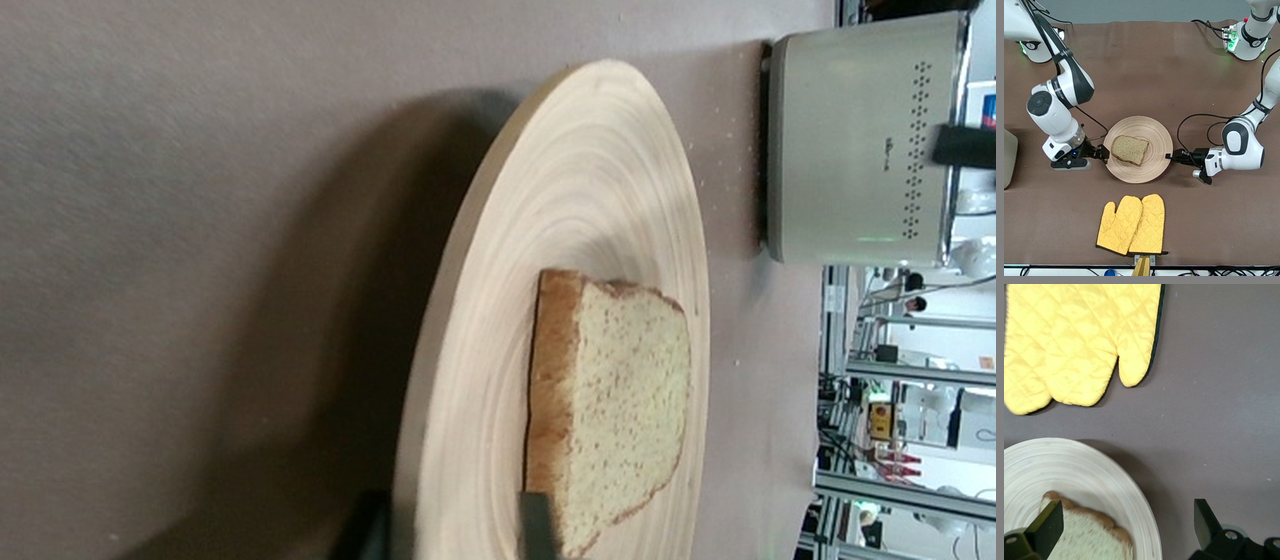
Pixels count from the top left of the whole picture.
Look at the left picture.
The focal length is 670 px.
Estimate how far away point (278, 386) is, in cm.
18.0
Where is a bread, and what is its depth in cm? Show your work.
Pixel: (611, 400)
Edge pixels: (597, 542), (617, 282)
Span in the image = √((617 − 597)² + (542 − 282)²) = 261 px
Actual span ≈ 11.7 cm
Distance from the camera = focal length × actual span ÷ span in the image = 670 × 11.7 ÷ 261 = 30.0 cm
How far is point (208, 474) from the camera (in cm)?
16.3
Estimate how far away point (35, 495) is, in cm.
13.0
